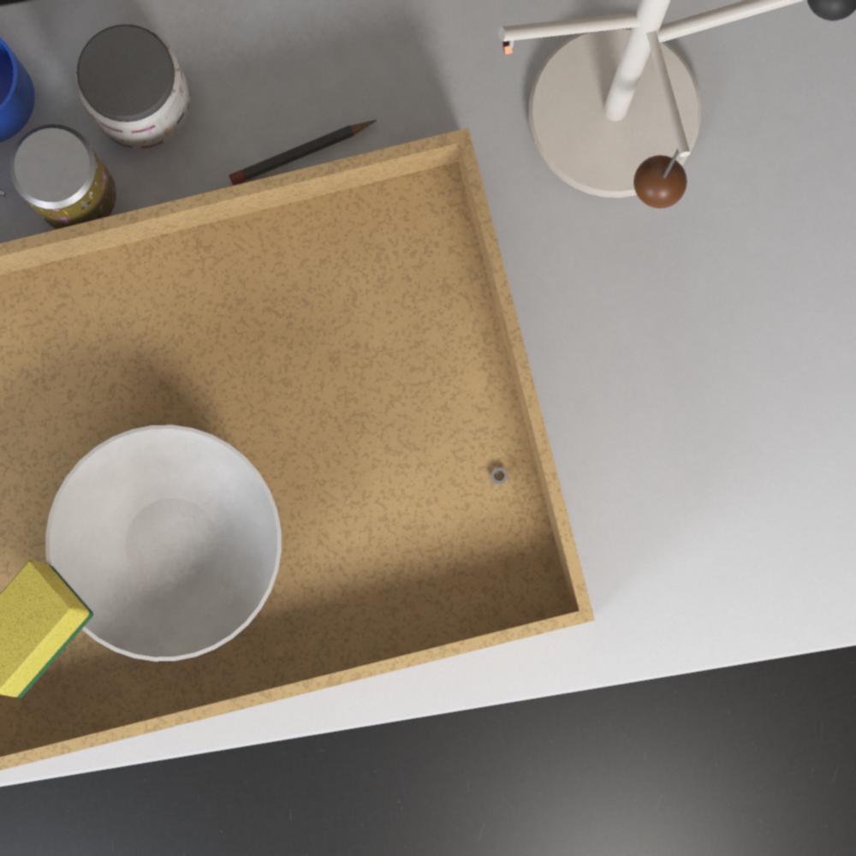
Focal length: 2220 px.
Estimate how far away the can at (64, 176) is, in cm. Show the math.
True size ≈ 6.4 cm
Edges: (28, 203), (96, 154)
Size in the image = sqrt((96 - 28)^2 + (203 - 154)^2) = 84 px
Distance = focal length * true size / size in the image = 2220 * 6.4 / 84 = 169.1 cm
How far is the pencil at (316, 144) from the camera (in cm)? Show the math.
True size ≈ 12.9 cm
Edges: (230, 180), (376, 120)
Size in the image = sqrt((376 - 230)^2 + (180 - 120)^2) = 158 px
Distance = focal length * true size / size in the image = 2220 * 12.9 / 158 = 181.3 cm
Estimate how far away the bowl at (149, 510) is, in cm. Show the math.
True size ≈ 18.4 cm
Edges: (111, 438), (221, 644)
Size in the image = sqrt((221 - 111)^2 + (644 - 438)^2) = 234 px
Distance = focal length * true size / size in the image = 2220 * 18.4 / 234 = 174.6 cm
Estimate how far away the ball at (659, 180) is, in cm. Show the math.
True size ≈ 3.9 cm
Edges: (641, 200), (678, 162)
Size in the image = sqrt((678 - 641)^2 + (200 - 162)^2) = 53 px
Distance = focal length * true size / size in the image = 2220 * 3.9 / 53 = 163.4 cm
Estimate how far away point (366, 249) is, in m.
1.822
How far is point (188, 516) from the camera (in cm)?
179.9
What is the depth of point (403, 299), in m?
1.818
